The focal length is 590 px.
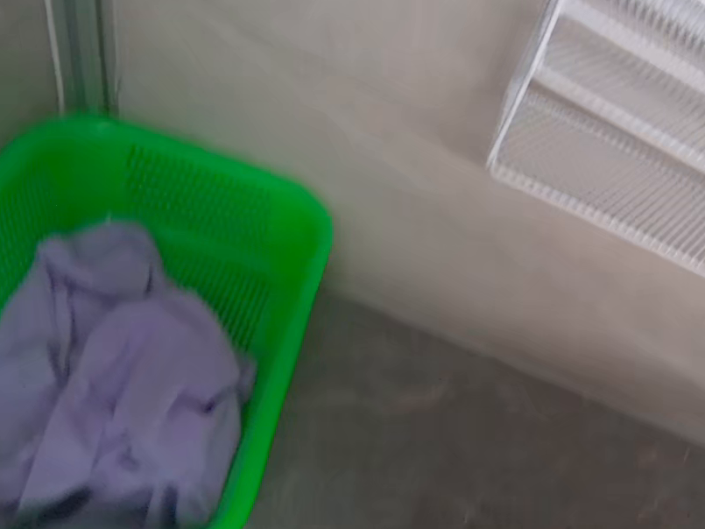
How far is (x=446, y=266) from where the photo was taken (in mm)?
661

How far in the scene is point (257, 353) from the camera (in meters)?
0.612

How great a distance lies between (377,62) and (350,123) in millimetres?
66

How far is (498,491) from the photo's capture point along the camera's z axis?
575 mm

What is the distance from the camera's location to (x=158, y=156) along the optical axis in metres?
0.654

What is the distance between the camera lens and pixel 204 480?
19.27 inches

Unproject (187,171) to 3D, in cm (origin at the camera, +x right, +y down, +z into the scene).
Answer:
(-14.7, -8.1, 65.4)

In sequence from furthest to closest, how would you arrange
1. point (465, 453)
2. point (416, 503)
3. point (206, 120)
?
1. point (206, 120)
2. point (465, 453)
3. point (416, 503)

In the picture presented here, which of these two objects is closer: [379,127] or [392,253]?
[379,127]

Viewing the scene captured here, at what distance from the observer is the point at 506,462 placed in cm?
59.8

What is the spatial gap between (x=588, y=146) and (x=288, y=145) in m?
0.301

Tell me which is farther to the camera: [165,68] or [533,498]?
[165,68]

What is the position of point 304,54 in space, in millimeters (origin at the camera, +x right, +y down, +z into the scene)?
(-33, -169, 565)

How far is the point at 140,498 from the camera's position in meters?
0.501

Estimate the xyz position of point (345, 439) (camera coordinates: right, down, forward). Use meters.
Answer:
(-0.003, 0.160, 0.586)

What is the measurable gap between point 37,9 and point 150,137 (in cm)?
11.8

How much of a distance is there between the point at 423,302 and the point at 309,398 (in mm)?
179

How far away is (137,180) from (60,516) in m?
0.307

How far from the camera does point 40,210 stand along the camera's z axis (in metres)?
0.632

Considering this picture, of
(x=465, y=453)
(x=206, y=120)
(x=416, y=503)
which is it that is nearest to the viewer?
(x=416, y=503)

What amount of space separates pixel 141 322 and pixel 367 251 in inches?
9.17

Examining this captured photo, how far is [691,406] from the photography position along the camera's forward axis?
670mm
